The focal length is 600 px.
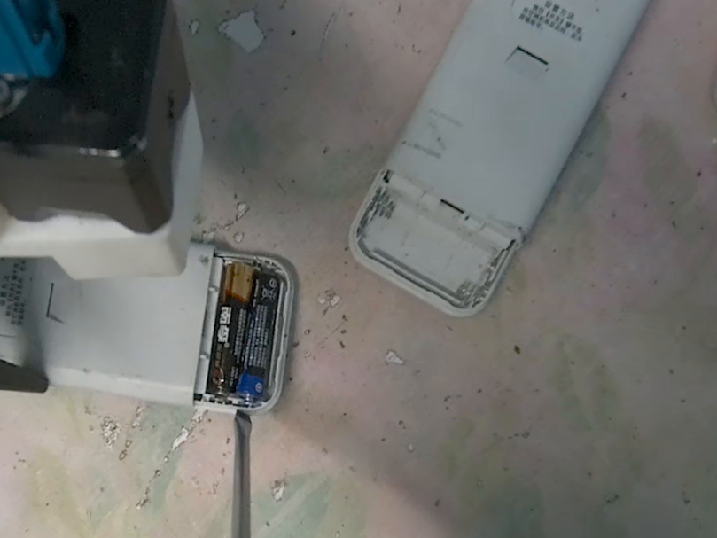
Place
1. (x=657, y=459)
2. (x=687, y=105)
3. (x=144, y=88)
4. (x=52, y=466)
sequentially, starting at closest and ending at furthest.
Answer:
1. (x=144, y=88)
2. (x=52, y=466)
3. (x=657, y=459)
4. (x=687, y=105)

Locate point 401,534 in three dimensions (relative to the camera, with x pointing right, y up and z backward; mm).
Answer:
(15, -92, -219)

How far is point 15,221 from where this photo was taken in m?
0.10

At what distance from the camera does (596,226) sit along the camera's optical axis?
247mm

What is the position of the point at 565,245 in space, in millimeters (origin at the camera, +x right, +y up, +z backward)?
(72, 6, -245)

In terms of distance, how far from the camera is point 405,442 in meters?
0.22

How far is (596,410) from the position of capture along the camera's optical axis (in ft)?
0.78

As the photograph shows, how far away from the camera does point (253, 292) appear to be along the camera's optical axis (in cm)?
21.6

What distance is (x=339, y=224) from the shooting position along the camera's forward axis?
0.23 meters

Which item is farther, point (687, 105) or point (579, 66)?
point (687, 105)

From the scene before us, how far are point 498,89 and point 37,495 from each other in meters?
0.22

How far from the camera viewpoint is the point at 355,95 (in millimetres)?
241

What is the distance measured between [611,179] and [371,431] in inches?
4.85

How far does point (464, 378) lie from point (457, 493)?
0.129 ft

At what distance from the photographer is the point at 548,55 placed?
237 millimetres

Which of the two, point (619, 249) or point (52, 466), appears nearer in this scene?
point (52, 466)

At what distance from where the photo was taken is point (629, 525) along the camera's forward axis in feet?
0.76

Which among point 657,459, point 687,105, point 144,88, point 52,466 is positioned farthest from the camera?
point 687,105

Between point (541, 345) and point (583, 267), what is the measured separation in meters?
0.03

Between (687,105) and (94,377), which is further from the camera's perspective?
(687,105)

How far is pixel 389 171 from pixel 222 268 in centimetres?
6.7

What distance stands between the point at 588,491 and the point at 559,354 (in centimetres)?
4.8

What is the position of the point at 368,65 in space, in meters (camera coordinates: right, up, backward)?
(0.001, 0.070, -0.244)
